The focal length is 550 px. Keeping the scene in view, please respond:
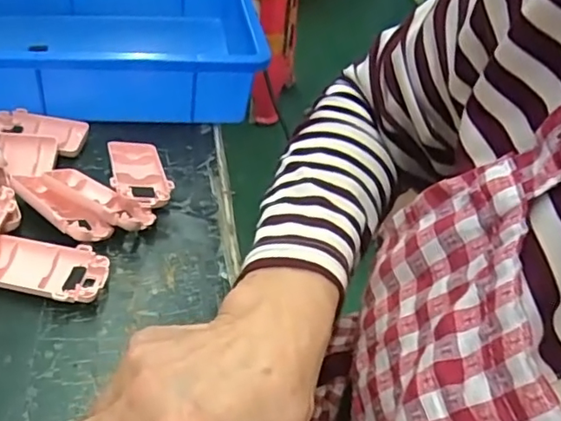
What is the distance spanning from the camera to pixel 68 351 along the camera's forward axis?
0.341 meters

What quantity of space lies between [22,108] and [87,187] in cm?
13.9

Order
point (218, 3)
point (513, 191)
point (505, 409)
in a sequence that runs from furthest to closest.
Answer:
point (218, 3), point (513, 191), point (505, 409)

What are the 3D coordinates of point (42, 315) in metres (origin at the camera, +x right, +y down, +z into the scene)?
(-0.165, 0.073, 0.357)

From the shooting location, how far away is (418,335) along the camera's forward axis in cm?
24.6

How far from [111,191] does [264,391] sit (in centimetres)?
27.8

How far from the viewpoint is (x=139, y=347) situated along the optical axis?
0.773 feet

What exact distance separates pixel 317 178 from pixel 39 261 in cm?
21.8

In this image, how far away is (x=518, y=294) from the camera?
0.664 feet

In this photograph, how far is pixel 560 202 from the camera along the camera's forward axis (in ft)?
0.729

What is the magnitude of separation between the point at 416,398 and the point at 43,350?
0.238 m

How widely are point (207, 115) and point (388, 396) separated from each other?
0.381m

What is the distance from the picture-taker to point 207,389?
0.724ft

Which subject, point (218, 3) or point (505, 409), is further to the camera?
point (218, 3)

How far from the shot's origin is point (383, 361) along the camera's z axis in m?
0.258

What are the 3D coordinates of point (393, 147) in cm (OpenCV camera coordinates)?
(6.4, -3.8, 36.1)

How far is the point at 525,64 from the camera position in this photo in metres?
0.246

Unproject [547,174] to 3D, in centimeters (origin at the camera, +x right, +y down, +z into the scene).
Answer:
(9.2, -1.2, 22.6)

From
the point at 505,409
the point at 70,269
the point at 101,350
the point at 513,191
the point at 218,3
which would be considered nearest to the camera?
the point at 505,409

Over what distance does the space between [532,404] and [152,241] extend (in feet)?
1.003

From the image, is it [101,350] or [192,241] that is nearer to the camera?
[101,350]

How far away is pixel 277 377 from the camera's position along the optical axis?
23.5 cm

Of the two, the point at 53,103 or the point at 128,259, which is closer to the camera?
the point at 128,259
